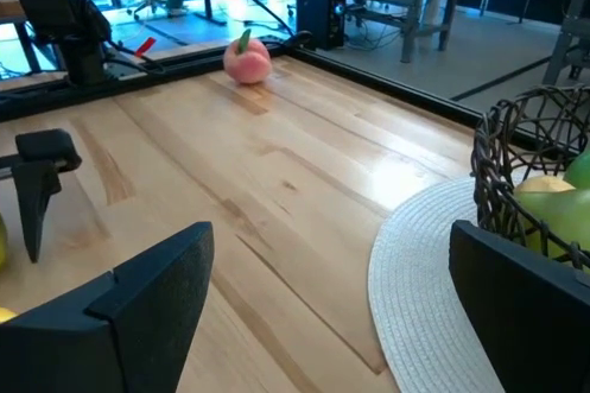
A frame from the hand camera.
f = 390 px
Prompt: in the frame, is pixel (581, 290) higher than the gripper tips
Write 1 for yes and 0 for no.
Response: 0

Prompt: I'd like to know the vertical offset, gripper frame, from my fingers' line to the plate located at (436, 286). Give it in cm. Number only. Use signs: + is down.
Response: +12.7

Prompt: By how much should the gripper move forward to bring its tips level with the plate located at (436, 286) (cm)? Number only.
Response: 15.7

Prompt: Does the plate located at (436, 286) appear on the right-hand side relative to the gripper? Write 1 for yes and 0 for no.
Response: 1

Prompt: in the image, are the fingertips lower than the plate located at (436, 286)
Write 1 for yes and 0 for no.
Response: 0

